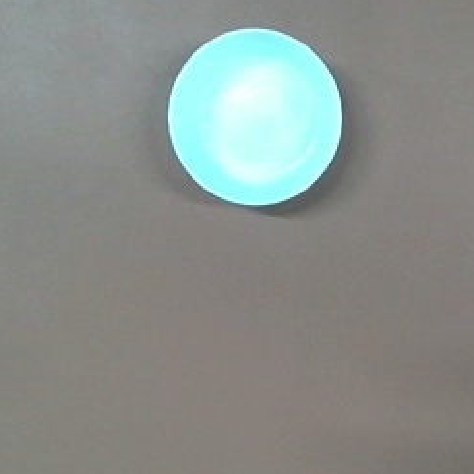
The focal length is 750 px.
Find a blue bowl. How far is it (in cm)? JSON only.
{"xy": [256, 118], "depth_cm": 54.9}
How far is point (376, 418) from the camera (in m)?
0.582
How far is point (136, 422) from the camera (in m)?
0.587
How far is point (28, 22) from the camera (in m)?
0.547
